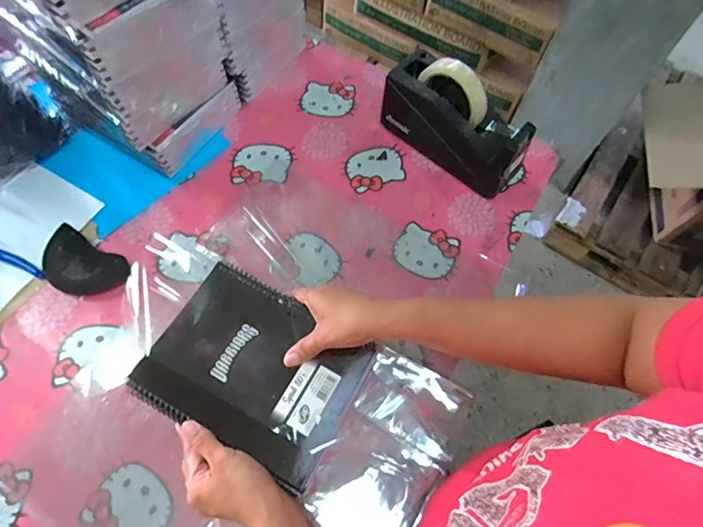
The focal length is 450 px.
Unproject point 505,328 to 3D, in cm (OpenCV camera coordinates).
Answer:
(13.1, 5.5, 38.5)

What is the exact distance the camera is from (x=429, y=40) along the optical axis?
1.555 metres

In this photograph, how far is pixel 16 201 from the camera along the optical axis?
1.931 feet

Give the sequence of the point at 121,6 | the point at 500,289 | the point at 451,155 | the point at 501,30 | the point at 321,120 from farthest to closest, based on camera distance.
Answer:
1. the point at 501,30
2. the point at 321,120
3. the point at 451,155
4. the point at 500,289
5. the point at 121,6

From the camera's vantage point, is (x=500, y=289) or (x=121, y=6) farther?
(x=500, y=289)

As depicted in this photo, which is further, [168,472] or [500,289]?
[500,289]

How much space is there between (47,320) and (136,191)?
0.631ft

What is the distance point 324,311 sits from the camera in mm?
430

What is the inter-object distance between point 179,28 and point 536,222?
1.383 metres

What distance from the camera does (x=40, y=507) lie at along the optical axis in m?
0.442

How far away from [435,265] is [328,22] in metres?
1.506

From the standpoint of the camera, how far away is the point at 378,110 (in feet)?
2.223

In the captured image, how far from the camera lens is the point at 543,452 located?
0.297 metres

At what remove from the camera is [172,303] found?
54.1cm

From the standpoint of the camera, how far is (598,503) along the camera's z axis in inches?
9.32

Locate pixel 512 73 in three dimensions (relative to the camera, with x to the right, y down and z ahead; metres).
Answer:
(0.522, -0.616, 1.465)

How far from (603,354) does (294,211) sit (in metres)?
0.392

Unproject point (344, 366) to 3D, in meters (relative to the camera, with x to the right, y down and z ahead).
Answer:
(-0.007, 0.104, 0.455)

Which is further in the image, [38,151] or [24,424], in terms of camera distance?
[38,151]

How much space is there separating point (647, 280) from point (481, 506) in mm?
1330

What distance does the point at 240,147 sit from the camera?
64.5 cm

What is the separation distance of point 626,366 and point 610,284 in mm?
1282

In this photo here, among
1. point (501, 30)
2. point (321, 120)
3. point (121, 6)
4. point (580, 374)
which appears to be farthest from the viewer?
point (501, 30)
